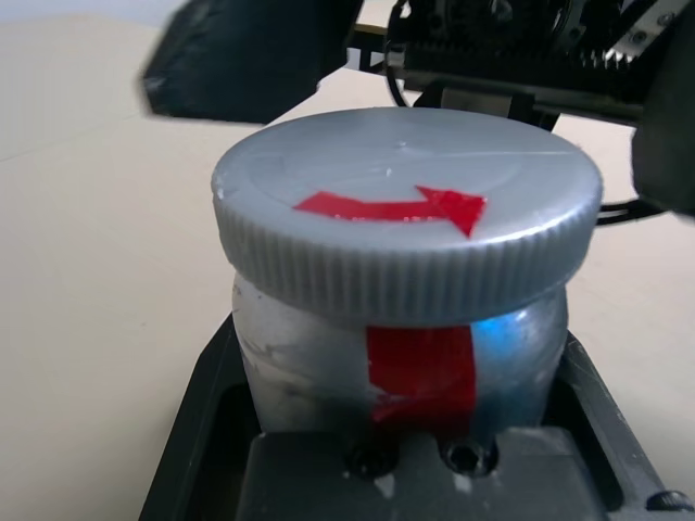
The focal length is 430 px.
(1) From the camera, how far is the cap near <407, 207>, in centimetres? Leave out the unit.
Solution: 6.2
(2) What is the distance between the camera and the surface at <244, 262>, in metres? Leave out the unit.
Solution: 0.065
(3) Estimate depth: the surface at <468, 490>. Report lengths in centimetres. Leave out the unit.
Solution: 5.7
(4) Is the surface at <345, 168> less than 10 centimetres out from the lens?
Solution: yes
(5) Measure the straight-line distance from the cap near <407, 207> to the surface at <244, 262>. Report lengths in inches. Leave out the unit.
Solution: 1.0
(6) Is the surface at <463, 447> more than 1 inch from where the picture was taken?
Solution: yes
